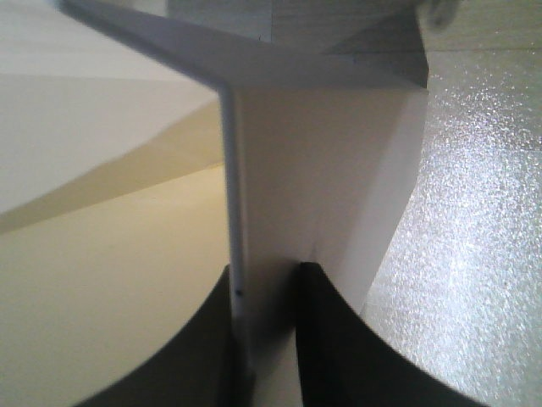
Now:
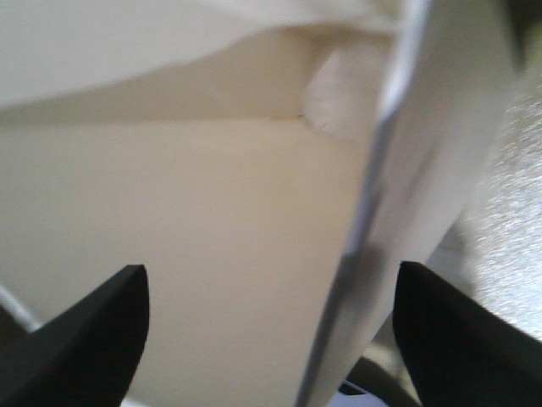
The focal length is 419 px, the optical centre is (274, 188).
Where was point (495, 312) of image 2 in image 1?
[388, 272]
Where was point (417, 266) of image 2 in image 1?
on the gripper
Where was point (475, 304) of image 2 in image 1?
on the gripper
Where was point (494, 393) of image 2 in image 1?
on the gripper
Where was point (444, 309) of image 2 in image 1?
on the gripper
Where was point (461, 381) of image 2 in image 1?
on the gripper
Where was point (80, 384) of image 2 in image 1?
on the gripper
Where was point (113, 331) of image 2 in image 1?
on the gripper
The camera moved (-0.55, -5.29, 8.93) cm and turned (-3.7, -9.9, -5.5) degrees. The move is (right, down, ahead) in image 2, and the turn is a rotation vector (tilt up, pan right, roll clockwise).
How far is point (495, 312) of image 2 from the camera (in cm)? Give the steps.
In image 1: (388, 272)
Lens distortion: small
Corrected for the turn = (388, 272) rotated by (3.7, 9.9, 5.5) degrees = (460, 263)
Disparity in y = 263 - 312 = -49 px
Pixels from centre = 263 - 188 = 75 px
Depth = (focal length · move down - pixels from centre · move ahead) / disparity = (419 · (-5.29) - 75 · 8.93) / (-49) = (-2216.51 - 669.75) / (-49) = -2886.26 / (-49) = 58.9 cm
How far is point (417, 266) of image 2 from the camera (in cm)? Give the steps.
In image 1: it moves with the camera, so can't triangulate
Depth by eye ≈ 11.5 cm
